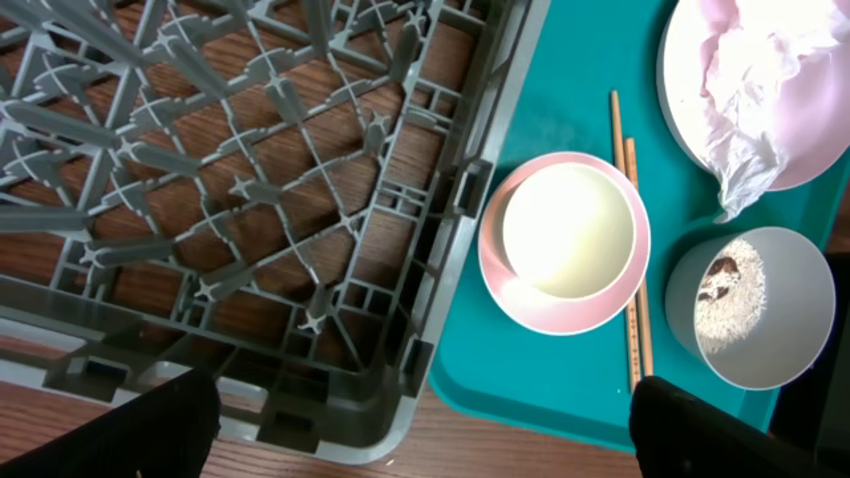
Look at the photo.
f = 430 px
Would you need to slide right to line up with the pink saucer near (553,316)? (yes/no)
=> yes
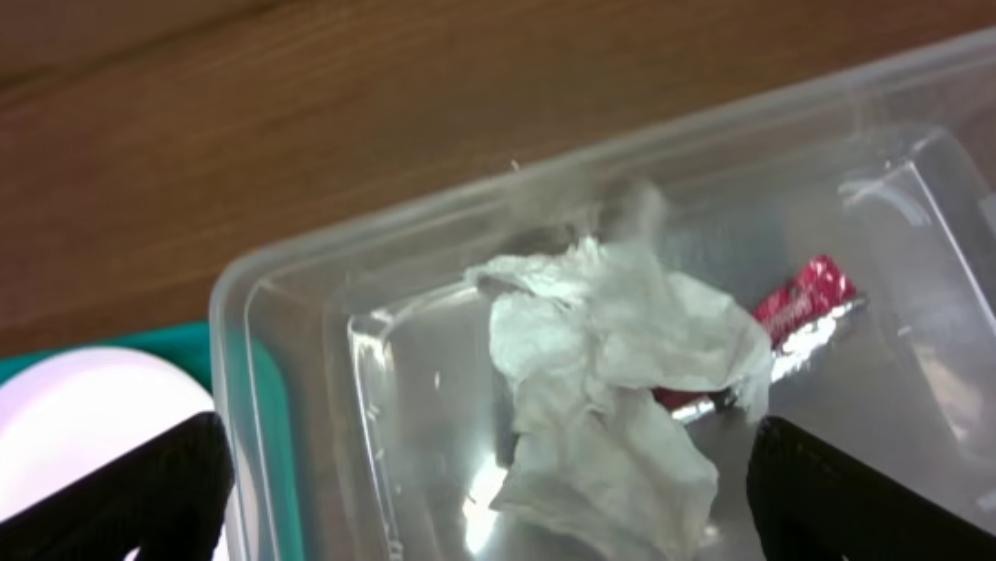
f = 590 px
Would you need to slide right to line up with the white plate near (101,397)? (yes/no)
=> no
